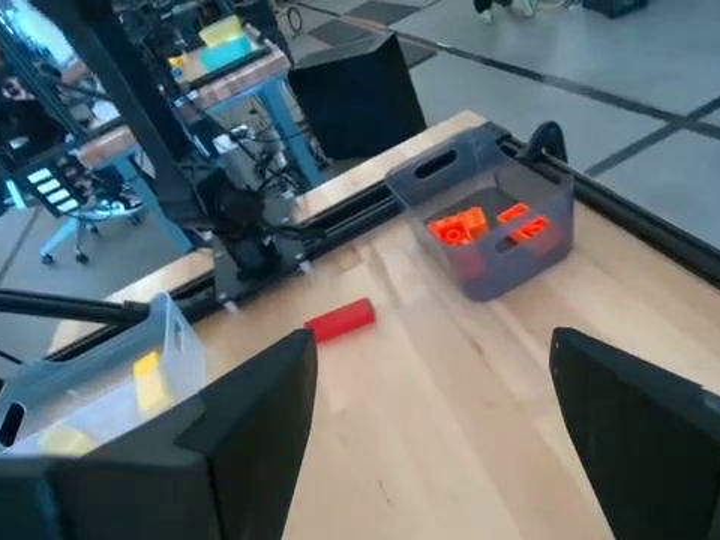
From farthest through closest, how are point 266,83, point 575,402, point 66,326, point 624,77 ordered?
point 624,77, point 266,83, point 66,326, point 575,402

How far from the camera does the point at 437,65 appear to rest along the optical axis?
3.385 metres

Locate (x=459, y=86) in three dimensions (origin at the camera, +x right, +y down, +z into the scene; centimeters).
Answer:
(62.8, -114.9, 296.8)

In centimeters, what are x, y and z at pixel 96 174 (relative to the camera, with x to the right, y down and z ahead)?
(-96.1, -35.0, 183.8)

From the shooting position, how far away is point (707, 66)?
2.080 meters

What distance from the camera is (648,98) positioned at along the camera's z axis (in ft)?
6.786

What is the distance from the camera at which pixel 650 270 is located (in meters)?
0.408

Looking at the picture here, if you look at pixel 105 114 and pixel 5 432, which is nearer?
pixel 5 432

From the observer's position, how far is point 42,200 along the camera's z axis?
5.786 feet

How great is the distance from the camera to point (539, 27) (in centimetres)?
321.4

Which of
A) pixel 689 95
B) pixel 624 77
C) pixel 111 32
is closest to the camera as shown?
pixel 111 32

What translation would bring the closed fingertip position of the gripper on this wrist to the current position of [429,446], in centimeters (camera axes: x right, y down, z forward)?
(3.6, 12.0, 26.6)

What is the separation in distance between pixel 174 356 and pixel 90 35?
12.14 inches

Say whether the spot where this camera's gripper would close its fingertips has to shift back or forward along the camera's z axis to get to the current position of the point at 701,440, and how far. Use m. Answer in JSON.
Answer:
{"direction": "back", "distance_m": 0.048}

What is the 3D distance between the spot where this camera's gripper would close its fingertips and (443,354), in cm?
33.7

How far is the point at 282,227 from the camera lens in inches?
25.33

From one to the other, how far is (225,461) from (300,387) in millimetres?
28

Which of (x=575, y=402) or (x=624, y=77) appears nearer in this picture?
(x=575, y=402)

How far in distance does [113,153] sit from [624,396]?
187.1cm

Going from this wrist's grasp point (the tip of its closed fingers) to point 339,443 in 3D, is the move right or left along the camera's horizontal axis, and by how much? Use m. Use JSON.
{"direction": "left", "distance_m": 0.035}

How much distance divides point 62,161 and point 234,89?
657mm

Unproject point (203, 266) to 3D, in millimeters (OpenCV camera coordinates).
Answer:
(-227, -6, 726)

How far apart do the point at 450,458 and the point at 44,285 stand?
3.216 m

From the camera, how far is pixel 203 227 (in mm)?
576

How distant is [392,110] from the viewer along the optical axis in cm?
234.1

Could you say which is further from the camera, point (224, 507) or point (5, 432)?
point (5, 432)

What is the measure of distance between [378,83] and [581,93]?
1.028 m
